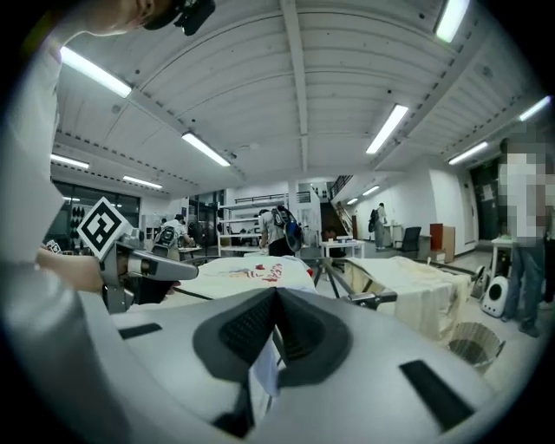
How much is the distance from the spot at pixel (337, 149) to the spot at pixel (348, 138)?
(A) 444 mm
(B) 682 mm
A
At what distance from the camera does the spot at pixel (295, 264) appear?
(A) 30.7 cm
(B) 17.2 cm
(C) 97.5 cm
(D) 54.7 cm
D
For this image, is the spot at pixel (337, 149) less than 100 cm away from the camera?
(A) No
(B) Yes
A
